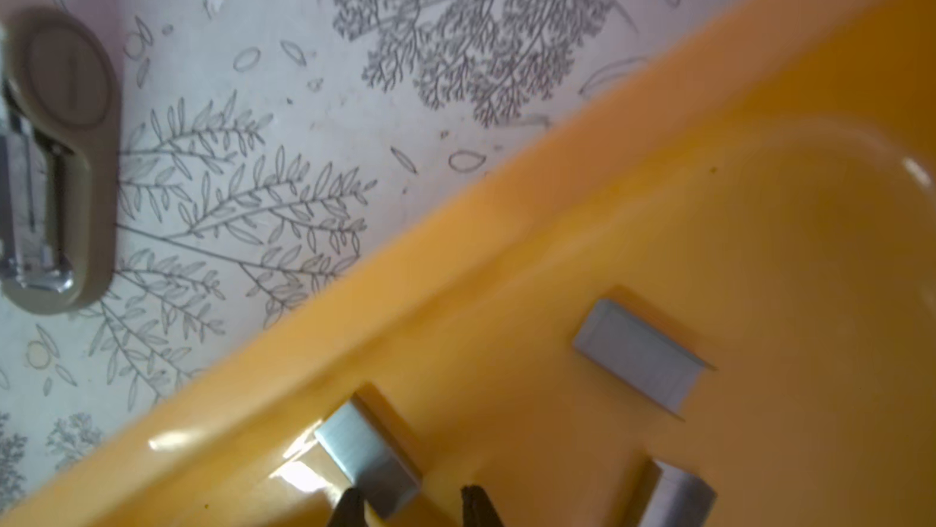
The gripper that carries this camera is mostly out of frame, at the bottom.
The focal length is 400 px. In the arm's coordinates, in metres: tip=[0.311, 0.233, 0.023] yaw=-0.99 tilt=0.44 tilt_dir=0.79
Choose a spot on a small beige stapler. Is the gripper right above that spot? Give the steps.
Small beige stapler: pixel (6, 65)
Where the gripper would land: (409, 505)
Gap right in the image: about -0.078 m
Gap up in the image: about 0.091 m
Image right, in the arm's axes = (cos(yaw), sin(yaw)) = (cos(-0.99), sin(-0.99)) = (0.549, -0.836)
Image up, in the arm's axes = (-sin(yaw), cos(yaw)) = (0.836, 0.549)
Move = gap right * image right + gap up * image up = -0.078 * (0.549, -0.836) + 0.091 * (0.836, 0.549) = (0.033, 0.115) m
Target = tip + move = (0.311, 0.233) + (0.033, 0.115) = (0.344, 0.348) m
Length of the move = sqrt(0.033^2 + 0.115^2) = 0.120 m
Lined up (within 0.02 m)? 0.120 >= 0.02, so no
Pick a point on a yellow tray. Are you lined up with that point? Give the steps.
Yellow tray: pixel (765, 194)
Where the gripper would land: (409, 505)
Gap right in the image: about 0.078 m
Gap up in the image: about 0.068 m
Image right, in the arm's axes = (cos(yaw), sin(yaw)) = (cos(-0.99), sin(-0.99)) = (0.549, -0.836)
Image up, in the arm's axes = (-sin(yaw), cos(yaw)) = (0.836, 0.549)
Move = gap right * image right + gap up * image up = 0.078 * (0.549, -0.836) + 0.068 * (0.836, 0.549) = (0.100, -0.028) m
Target = tip + move = (0.311, 0.233) + (0.100, -0.028) = (0.411, 0.205) m
Length of the move = sqrt(0.100^2 + (-0.028)^2) = 0.104 m
Lined up (within 0.02 m)? 0.104 >= 0.02, so no
